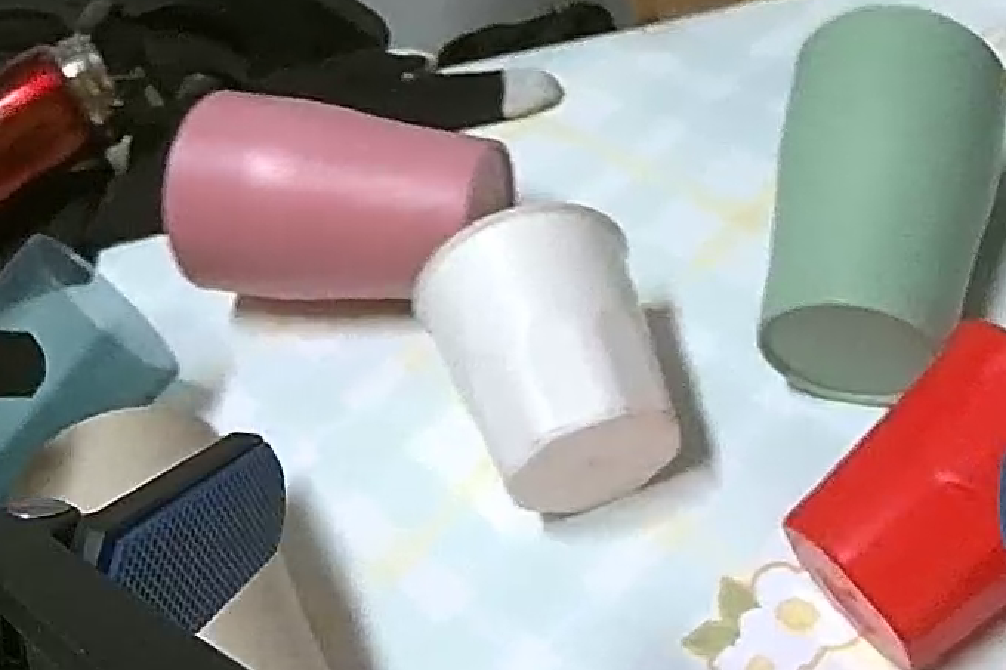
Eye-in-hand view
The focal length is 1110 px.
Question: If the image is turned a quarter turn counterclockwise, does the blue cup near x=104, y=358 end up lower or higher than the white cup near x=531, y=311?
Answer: lower

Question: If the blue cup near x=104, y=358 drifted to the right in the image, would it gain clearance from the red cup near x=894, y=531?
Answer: no

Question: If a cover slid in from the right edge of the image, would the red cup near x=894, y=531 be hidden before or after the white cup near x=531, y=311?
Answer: before

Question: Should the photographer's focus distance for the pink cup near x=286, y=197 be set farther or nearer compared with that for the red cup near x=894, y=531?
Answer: farther

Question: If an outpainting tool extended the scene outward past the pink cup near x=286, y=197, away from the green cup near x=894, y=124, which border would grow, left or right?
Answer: left

